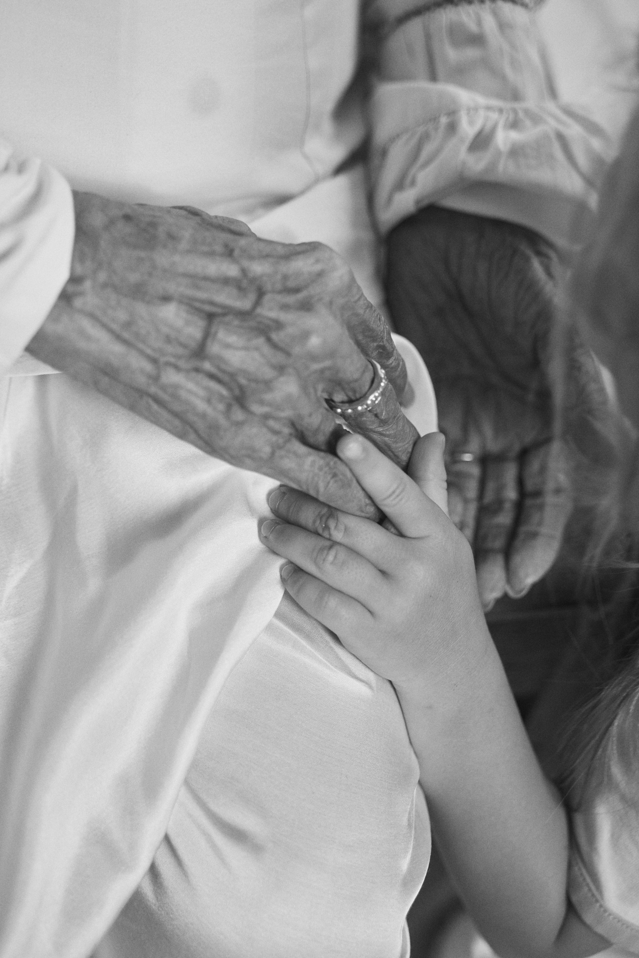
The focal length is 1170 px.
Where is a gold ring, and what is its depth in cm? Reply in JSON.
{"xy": [365, 399], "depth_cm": 37.2}
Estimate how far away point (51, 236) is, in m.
0.330
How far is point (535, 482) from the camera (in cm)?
54.5
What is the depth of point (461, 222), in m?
0.517
